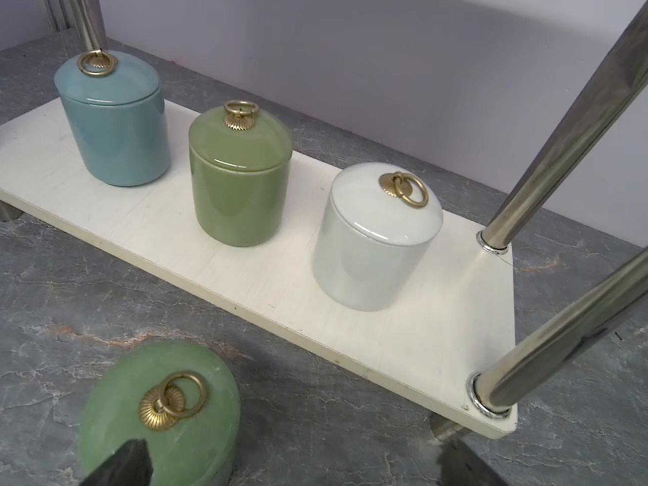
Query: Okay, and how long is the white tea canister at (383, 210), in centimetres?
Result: 9.8
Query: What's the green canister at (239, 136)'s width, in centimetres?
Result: 6.9
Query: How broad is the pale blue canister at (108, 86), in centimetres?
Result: 7.5
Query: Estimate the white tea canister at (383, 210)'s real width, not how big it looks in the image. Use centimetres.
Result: 6.9
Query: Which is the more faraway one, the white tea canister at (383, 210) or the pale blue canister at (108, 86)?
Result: pale blue canister
